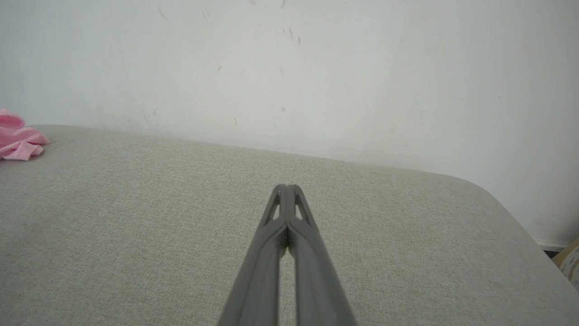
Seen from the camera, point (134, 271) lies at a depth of 216 mm.
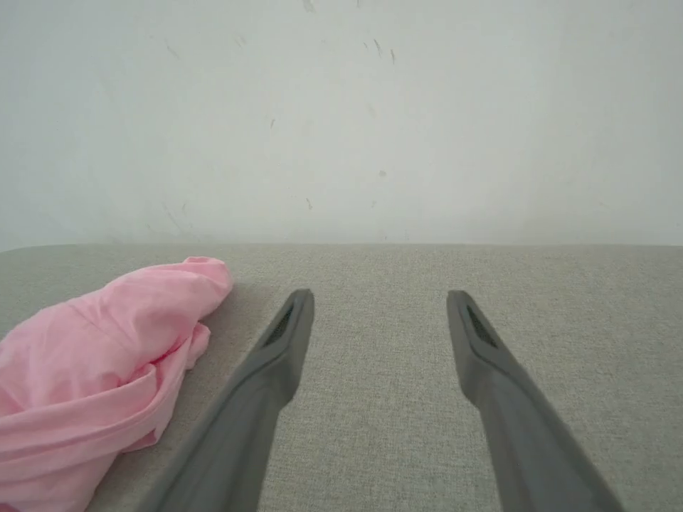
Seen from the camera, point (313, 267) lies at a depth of 390 mm.
